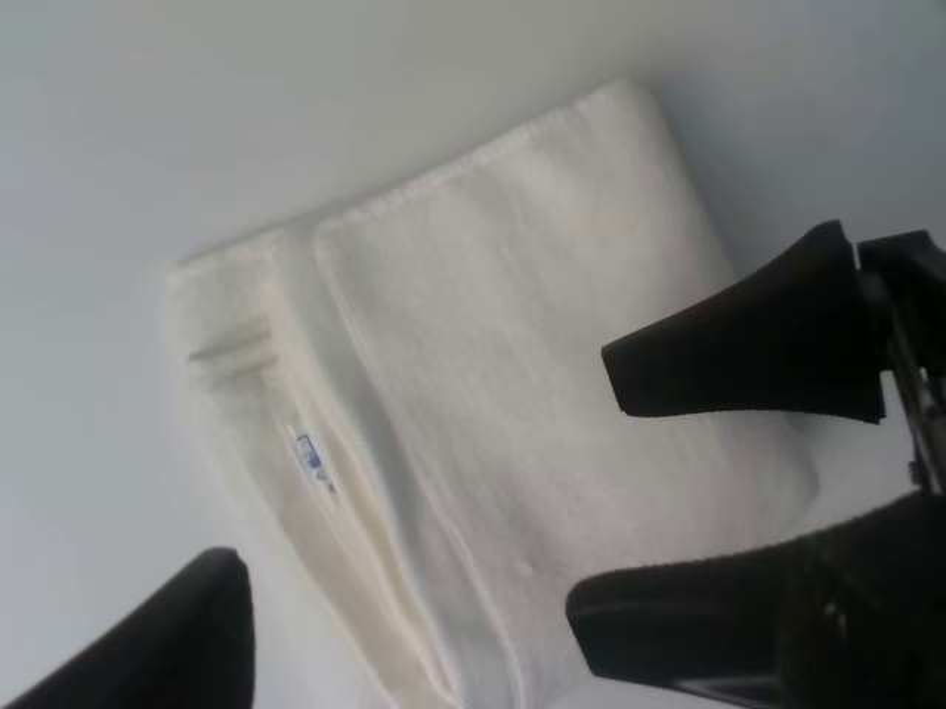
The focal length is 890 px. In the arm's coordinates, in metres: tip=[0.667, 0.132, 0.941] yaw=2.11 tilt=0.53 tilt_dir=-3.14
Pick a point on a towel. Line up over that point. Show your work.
Towel: at (488, 401)
Spot straight below the gripper: (335, 474)
Error right in the image ≈ 0.048 m
Error up in the image ≈ 0.024 m
Image right, in the arm's axes = (cos(yaw), sin(yaw)) = (cos(2.11), sin(2.11)) = (-0.513, 0.858)
Image up, in the arm's axes = (-sin(yaw), cos(yaw)) = (-0.858, -0.513)
Move = error right × image right + error up × image up = 0.048 × (-0.513, 0.858) + 0.024 × (-0.858, -0.513) = (-0.045, 0.029) m
New position = tip + move = (0.667, 0.132) + (-0.045, 0.029) = (0.622, 0.161) m
Distance to move = √((-0.045)² + 0.029²) = 0.054 m
Lined up before moving (within 0.02 m)? 0.054 ≥ 0.02, so no
